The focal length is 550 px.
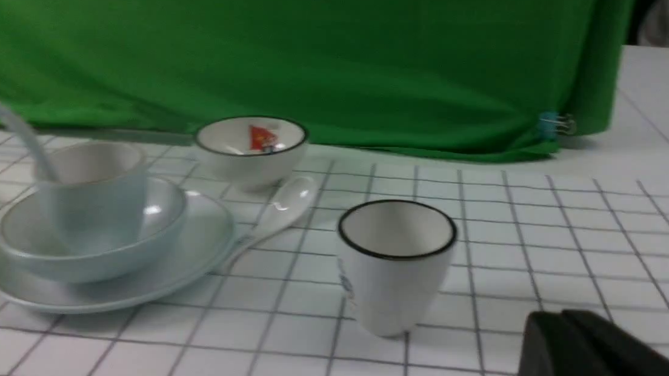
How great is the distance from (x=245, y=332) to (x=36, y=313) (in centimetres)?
14.5

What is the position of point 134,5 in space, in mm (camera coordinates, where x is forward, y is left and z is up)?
(642, 224, 205)

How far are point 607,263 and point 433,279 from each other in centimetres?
19.9

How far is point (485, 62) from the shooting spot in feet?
1.987

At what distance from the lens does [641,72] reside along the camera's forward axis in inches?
39.46

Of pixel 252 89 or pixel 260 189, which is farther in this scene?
pixel 252 89

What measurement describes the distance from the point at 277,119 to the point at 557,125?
1.045 ft

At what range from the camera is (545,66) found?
598 millimetres

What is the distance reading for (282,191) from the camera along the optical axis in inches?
20.02

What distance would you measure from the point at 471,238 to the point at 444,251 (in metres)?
0.168

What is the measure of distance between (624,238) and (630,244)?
0.010 m

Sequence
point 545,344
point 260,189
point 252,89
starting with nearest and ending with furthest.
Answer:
point 545,344
point 260,189
point 252,89

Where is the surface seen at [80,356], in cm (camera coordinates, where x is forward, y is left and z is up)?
(34.9, 15.8, -10.5)

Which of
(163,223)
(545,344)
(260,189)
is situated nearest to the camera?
(545,344)

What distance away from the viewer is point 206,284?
0.414 meters

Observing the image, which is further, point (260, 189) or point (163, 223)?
point (260, 189)

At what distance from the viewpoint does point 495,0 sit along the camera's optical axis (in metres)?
0.578

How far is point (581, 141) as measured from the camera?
686 mm

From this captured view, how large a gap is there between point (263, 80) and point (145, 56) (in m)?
0.141

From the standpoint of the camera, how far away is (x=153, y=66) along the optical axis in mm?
669

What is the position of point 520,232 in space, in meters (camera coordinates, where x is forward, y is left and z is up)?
(0.485, -0.166, -0.040)

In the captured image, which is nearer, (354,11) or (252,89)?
(354,11)

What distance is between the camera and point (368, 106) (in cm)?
64.6
